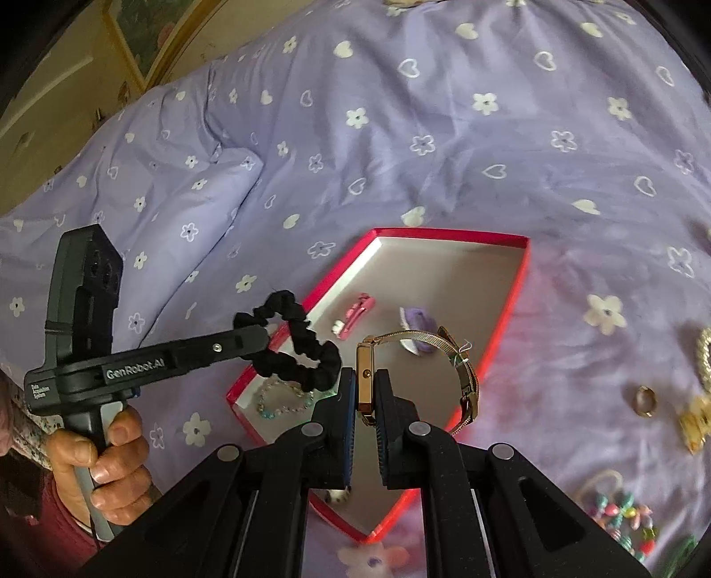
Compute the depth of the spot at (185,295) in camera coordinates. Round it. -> 0.51 m
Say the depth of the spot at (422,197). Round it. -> 0.38 m
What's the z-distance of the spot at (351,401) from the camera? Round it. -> 0.09 m
